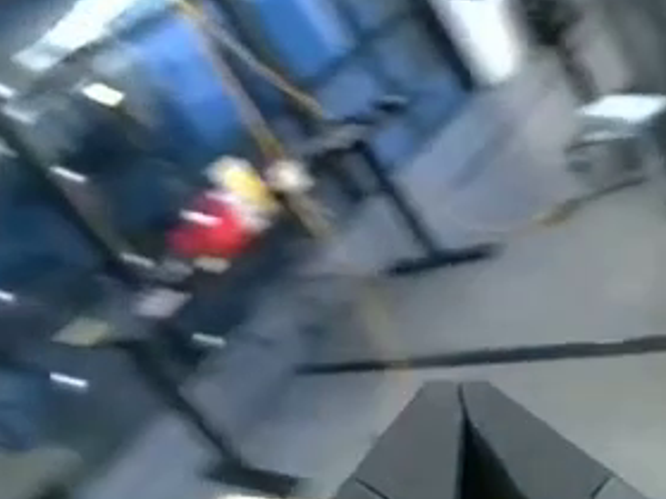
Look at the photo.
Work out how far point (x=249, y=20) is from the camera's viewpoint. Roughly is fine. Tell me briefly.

I'd estimate 4.5 metres.

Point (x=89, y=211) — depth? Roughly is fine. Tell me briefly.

I'd estimate 4.1 metres.

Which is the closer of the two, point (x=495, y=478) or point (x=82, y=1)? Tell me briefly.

Pretty sure it's point (x=495, y=478).

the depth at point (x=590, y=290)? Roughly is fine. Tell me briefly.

2.8 metres or so.

